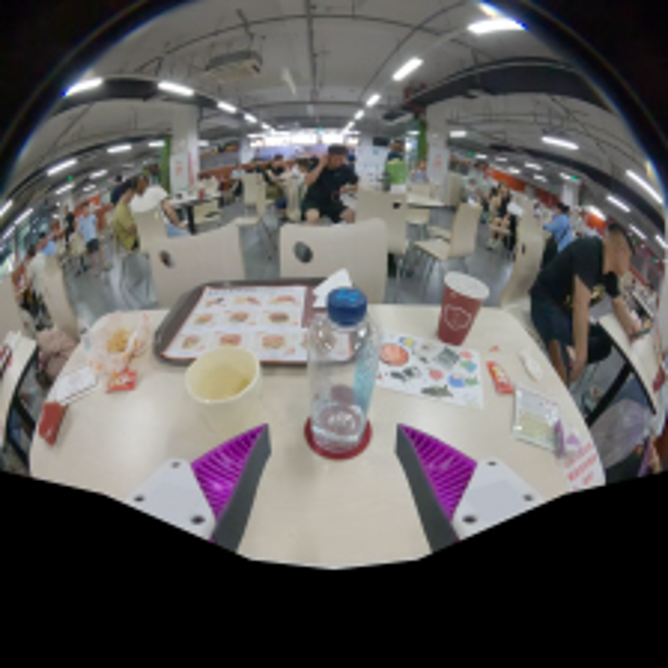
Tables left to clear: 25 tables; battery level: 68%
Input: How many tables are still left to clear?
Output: There are 25 tables left to clear.
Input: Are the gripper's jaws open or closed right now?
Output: They are open.
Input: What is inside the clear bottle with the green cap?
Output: The cap is blue; it holds some clear liquid.
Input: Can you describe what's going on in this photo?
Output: A gripper with purple ribbed fingers reaches over a pale table in a busy indoor eating area. The table holds a clear bottle, a couple of cups, a tray with a printed paper liner, and scattered wrappers and papers. People sit among pale chairs and other tables under rows of ceiling lights.
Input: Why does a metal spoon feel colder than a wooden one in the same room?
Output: Metal conducts heat away from your hand faster than wood does.
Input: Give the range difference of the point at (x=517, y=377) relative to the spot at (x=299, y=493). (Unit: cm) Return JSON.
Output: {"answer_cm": 14.9}
